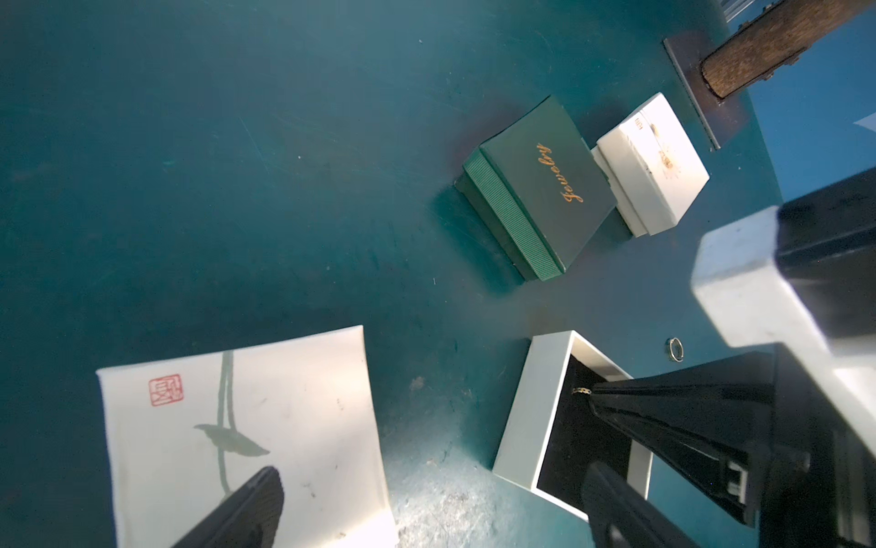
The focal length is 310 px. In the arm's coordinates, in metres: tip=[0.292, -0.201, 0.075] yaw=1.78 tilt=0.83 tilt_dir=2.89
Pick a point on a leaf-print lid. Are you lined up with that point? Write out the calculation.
Leaf-print lid: pixel (285, 403)
Spot straight below the gripper: (378, 430)
Gap right in the picture ≈ -0.043 m
Gap up in the picture ≈ 0.015 m
Picture right, in the arm's axes = (cos(yaw), sin(yaw)) = (cos(1.78), sin(1.78)) = (-0.208, 0.978)
Picture up, in the arm's axes = (-sin(yaw), cos(yaw)) = (-0.978, -0.208)
Move = gap right × picture right + gap up × picture up = -0.043 × (-0.208, 0.978) + 0.015 × (-0.978, -0.208) = (-0.006, -0.045) m
Goal = tip + move = (0.292, -0.201) + (-0.006, -0.045) = (0.286, -0.246) m
Length of the move = √((-0.006)² + (-0.045)²) = 0.045 m
Lined up (within 0.02 m)? 0.045 ≥ 0.02, so no
